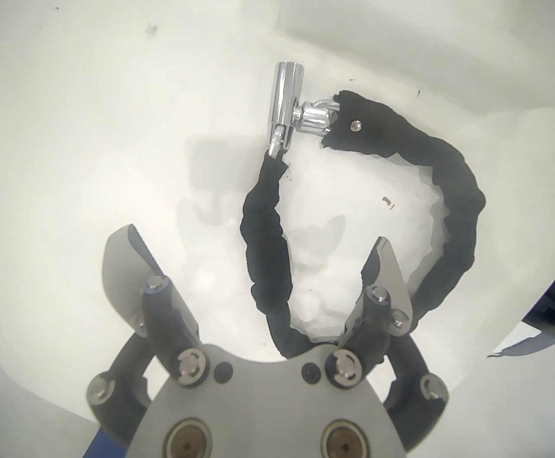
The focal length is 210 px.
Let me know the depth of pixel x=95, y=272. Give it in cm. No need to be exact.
Maybe 20 centimeters.
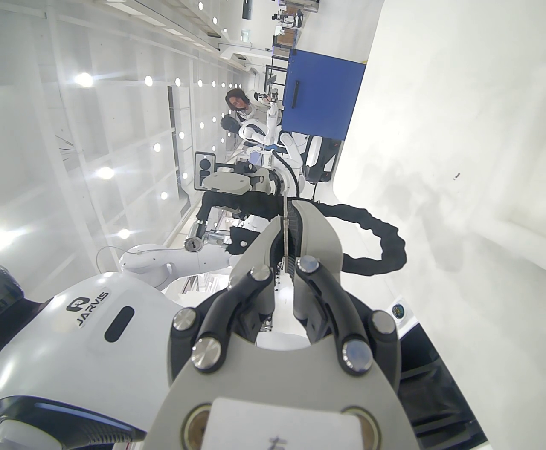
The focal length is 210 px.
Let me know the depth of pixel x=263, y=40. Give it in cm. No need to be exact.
Maybe 581 centimeters.
